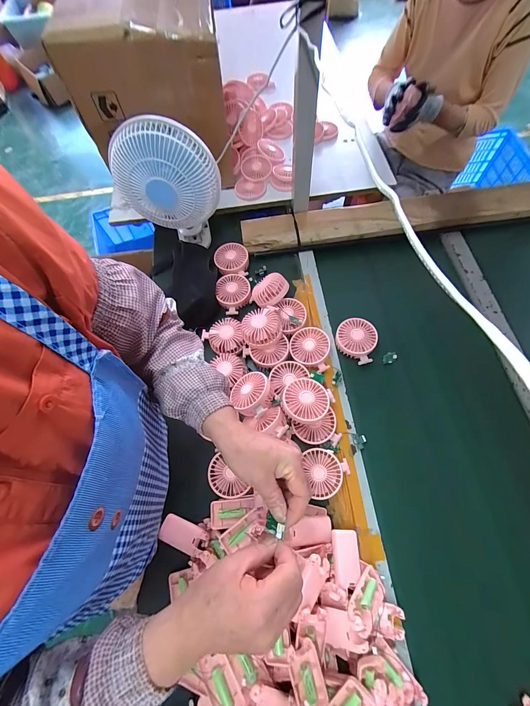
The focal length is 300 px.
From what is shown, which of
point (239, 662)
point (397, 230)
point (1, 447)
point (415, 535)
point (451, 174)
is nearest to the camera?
point (1, 447)

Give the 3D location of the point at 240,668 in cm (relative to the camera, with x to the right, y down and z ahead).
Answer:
(-3.7, 47.4, 44.4)

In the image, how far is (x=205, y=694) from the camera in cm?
45.1

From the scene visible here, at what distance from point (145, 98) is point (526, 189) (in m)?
1.087

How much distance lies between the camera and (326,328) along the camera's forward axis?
72.4 centimetres

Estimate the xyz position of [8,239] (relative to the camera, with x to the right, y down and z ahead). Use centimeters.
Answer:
(-15.9, -7.0, 18.3)

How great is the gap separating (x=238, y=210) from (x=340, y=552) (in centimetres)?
87.3

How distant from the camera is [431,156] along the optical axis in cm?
114.9

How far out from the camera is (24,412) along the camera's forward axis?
0.187 metres

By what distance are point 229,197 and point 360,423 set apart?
73.4cm

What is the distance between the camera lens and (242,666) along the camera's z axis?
17.52 inches

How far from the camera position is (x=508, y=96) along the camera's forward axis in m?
0.912

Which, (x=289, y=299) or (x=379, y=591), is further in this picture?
(x=289, y=299)

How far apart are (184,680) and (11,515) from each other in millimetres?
489

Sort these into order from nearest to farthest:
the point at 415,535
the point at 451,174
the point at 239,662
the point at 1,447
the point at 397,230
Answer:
1. the point at 1,447
2. the point at 239,662
3. the point at 415,535
4. the point at 397,230
5. the point at 451,174

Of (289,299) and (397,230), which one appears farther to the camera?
(397,230)

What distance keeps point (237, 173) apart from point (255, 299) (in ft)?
1.350

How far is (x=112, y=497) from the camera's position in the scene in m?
0.254

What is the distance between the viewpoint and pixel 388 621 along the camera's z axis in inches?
18.76

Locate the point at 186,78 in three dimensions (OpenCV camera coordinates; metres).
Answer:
(-0.178, -0.625, 0.676)

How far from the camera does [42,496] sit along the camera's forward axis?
0.205m

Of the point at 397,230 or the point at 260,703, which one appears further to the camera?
the point at 397,230

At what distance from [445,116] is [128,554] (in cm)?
136.0
